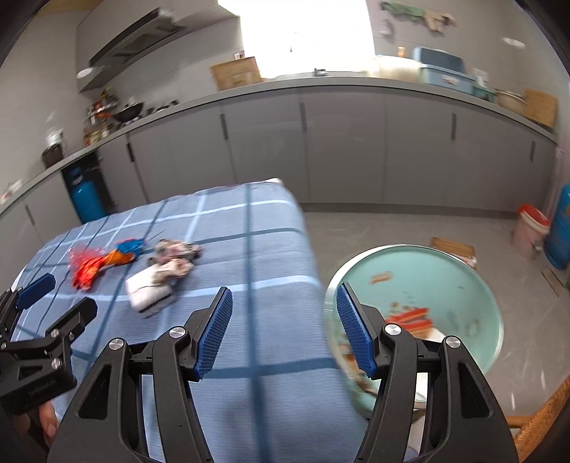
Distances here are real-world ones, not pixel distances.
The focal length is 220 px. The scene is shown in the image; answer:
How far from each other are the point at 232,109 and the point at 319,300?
3.638ft

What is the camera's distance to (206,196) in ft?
1.53

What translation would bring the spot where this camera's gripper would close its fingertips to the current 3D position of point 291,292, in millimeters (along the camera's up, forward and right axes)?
(-26, 100, 9)

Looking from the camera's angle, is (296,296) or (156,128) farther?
(156,128)

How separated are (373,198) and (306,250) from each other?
1.02 metres

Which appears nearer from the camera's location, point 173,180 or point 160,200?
point 173,180

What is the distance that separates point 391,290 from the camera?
0.30 metres

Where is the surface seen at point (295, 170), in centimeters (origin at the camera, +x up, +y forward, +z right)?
(34.5, 115.7, 7.3)

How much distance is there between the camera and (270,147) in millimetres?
1103

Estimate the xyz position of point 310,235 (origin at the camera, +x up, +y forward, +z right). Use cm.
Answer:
(-0.8, 115.2, 15.1)

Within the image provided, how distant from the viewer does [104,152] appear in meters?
1.27

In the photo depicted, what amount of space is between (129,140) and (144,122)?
221 mm

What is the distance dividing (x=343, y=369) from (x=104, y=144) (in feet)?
6.59

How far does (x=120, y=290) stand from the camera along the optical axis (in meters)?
0.25

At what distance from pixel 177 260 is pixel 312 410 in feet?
0.71

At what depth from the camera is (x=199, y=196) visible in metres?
0.47

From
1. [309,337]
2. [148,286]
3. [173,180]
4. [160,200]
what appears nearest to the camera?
[309,337]

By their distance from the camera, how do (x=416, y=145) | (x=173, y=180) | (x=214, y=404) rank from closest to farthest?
(x=214, y=404), (x=416, y=145), (x=173, y=180)

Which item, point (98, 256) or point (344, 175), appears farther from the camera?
point (344, 175)

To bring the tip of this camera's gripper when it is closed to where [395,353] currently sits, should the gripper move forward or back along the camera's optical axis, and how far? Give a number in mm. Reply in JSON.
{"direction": "back", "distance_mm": 69}

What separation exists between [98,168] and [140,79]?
3.066ft

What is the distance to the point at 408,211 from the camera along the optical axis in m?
1.15

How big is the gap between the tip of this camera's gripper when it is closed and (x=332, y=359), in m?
0.09

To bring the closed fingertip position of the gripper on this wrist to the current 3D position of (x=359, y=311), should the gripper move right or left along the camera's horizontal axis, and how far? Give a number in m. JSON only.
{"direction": "right", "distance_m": 0.033}

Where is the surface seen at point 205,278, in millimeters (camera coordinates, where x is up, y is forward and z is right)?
(-56, 262, -97)

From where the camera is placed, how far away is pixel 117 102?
4.970 feet

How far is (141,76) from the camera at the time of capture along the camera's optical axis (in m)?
1.36
